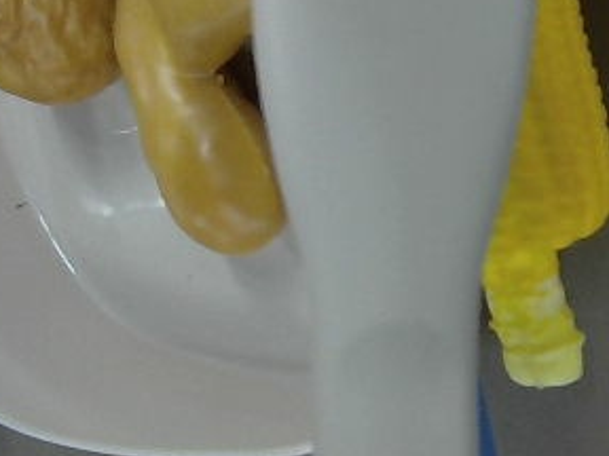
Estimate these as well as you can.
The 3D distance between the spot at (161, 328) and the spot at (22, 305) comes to 4.8 centimetres.
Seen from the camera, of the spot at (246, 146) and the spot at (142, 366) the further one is the spot at (142, 366).
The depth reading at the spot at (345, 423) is 11.8 centimetres.
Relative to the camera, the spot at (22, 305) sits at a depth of 33.0 centimetres.
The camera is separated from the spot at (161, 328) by 32.8 centimetres.
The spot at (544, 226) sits 19.3 centimetres from the camera.
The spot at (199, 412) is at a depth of 29.0 centimetres.
